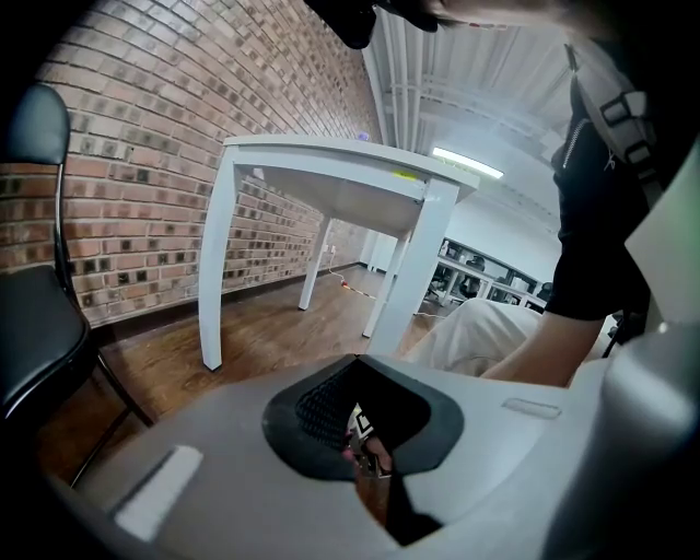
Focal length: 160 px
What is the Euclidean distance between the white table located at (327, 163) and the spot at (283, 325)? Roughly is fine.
about 35 inches
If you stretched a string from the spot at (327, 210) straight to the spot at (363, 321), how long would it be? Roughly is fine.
about 34 inches
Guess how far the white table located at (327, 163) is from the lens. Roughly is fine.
about 10 inches
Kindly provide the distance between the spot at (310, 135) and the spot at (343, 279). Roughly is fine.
about 70 inches
